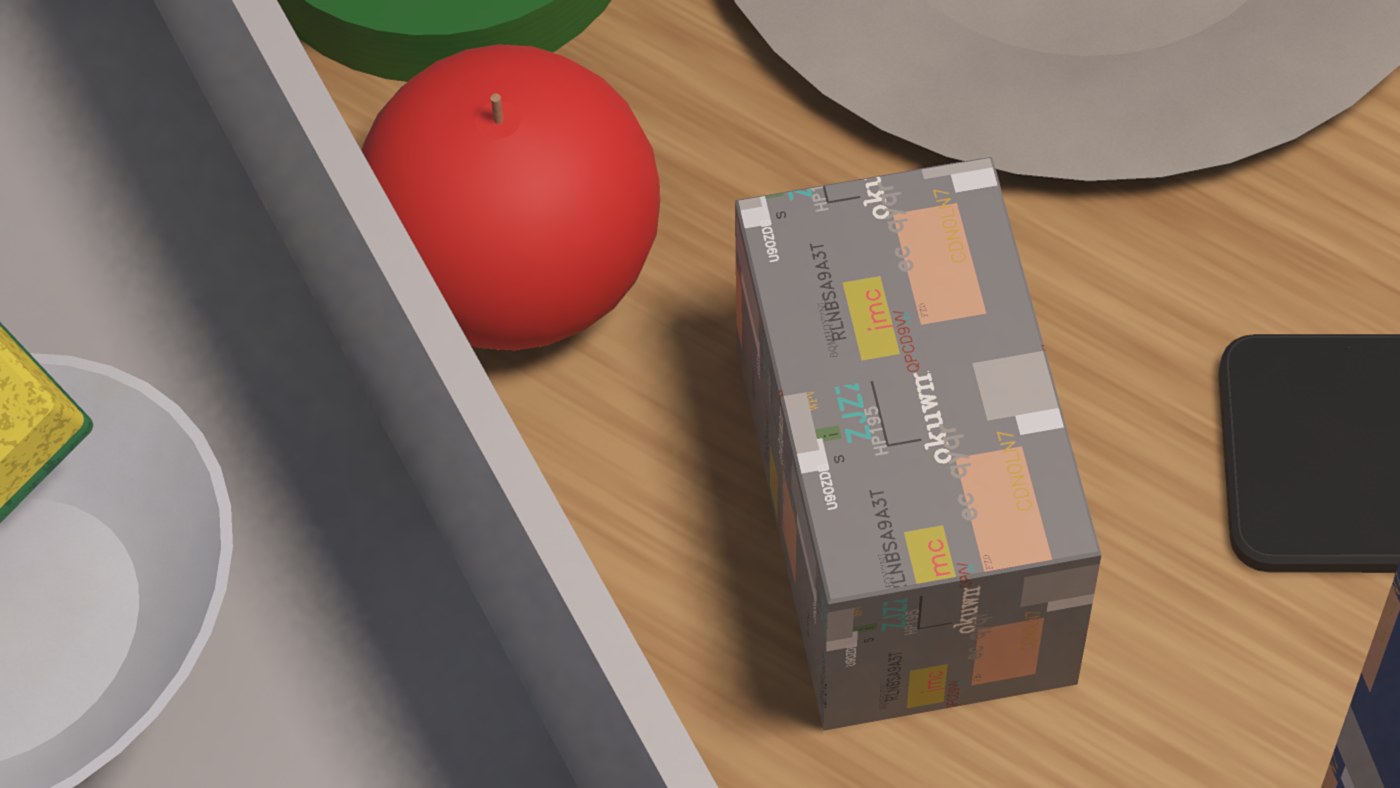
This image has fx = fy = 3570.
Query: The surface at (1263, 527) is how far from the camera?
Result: roughly 0.927 meters
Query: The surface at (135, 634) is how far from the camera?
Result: roughly 0.891 meters
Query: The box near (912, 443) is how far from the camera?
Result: roughly 0.864 meters
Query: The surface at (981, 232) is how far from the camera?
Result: roughly 0.893 meters
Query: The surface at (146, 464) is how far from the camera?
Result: roughly 0.908 meters
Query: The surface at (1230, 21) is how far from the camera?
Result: roughly 1.009 meters
